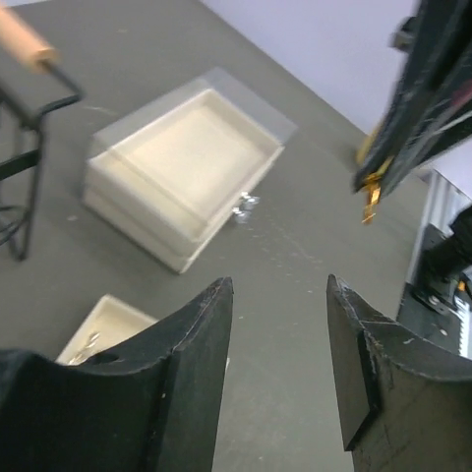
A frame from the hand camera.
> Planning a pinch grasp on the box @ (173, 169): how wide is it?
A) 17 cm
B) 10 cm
A
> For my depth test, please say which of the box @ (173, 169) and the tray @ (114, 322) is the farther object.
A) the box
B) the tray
A
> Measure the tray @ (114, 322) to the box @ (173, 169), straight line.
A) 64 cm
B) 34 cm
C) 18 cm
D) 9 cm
C
